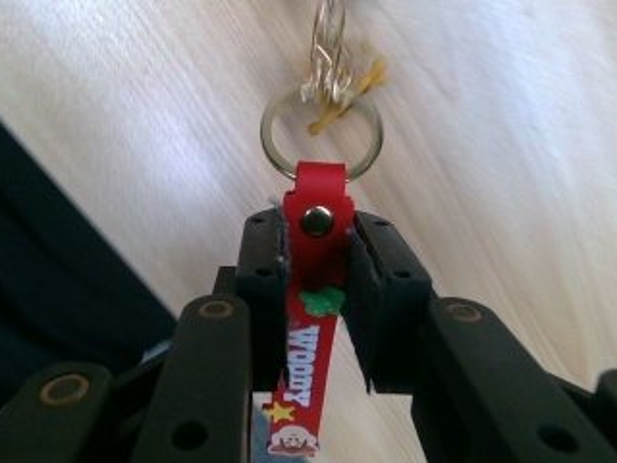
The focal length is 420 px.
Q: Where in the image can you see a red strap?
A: [311, 319]
